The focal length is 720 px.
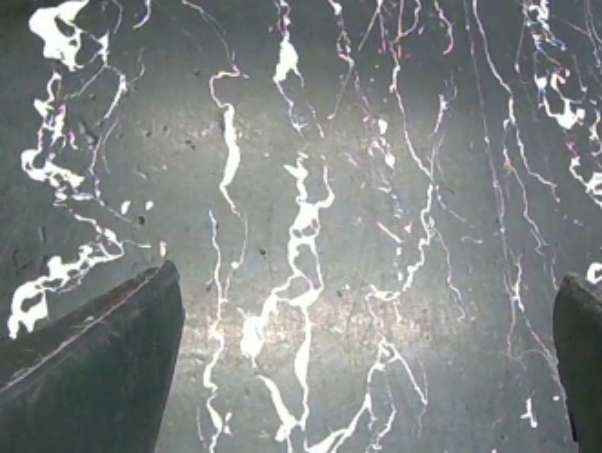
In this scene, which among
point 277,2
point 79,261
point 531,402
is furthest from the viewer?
point 277,2

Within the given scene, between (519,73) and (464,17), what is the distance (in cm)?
5.2

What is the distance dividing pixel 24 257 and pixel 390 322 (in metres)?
0.186

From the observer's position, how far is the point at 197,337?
0.360 metres

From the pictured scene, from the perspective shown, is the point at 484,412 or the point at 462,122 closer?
the point at 484,412

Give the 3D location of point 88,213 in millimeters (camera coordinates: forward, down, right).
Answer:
(365, -7, -104)

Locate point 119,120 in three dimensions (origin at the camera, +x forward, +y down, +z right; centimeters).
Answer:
(38.2, -5.6, -9.4)

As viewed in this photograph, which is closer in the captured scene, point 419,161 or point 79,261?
point 79,261

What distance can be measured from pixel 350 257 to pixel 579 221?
156 mm

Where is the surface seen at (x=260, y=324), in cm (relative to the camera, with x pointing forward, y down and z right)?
(36.9, 5.0, -1.9)

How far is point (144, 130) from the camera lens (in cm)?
38.4

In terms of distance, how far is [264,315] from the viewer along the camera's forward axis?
371 millimetres

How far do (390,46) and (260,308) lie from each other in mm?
185

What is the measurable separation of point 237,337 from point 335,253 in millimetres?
69

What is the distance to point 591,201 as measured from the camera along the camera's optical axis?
1.448 feet

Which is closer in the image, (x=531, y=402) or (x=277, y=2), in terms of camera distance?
(x=531, y=402)

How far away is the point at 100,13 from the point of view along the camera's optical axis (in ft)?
1.307

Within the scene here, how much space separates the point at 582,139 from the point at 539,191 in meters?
0.056

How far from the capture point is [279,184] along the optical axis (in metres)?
0.394

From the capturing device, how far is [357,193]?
403 millimetres

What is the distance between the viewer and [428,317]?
391 millimetres

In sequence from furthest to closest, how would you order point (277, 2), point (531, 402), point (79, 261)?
point (277, 2) → point (531, 402) → point (79, 261)

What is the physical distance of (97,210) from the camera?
0.366 metres
